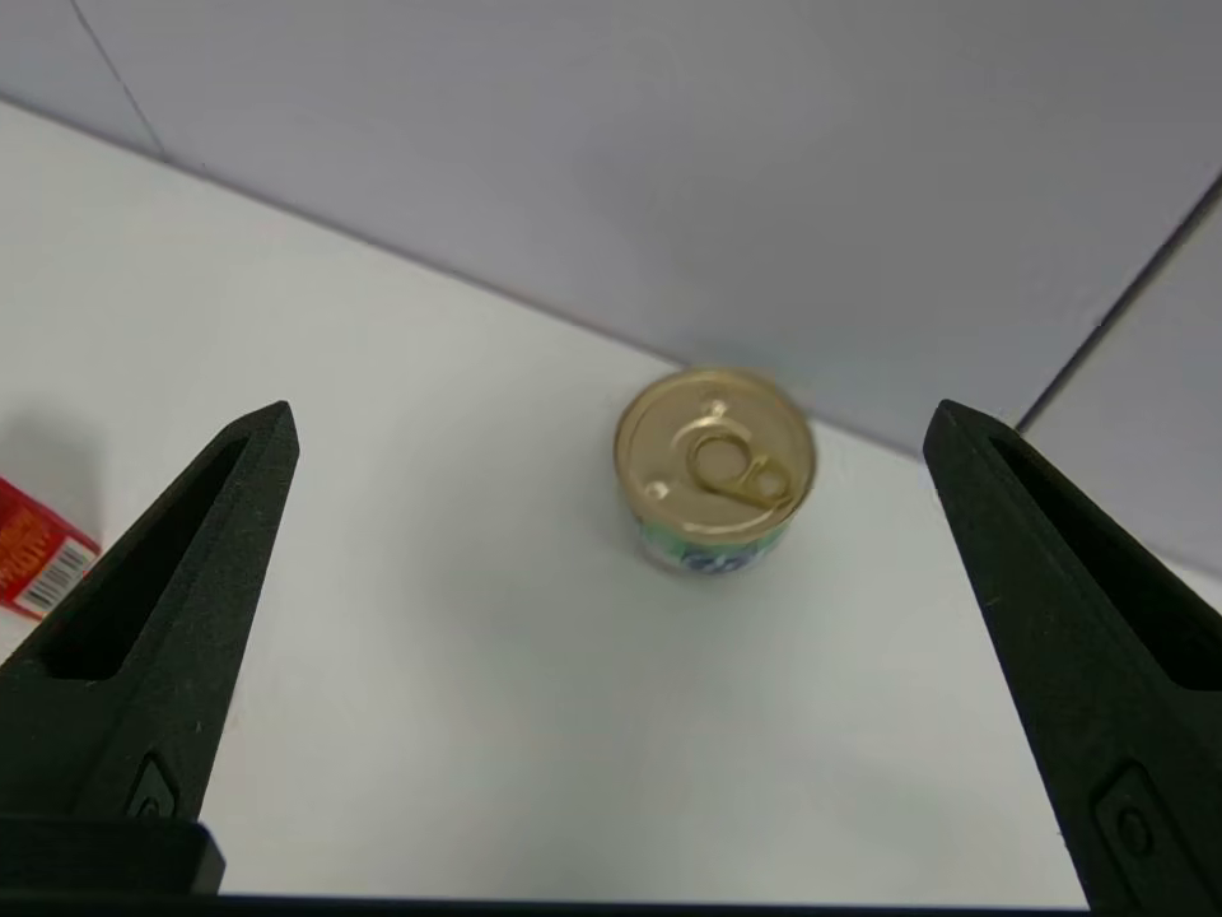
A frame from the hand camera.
How wide do my fingers need to spread to hold the can @ 714,441 (inches)? Around 2.5 inches across.
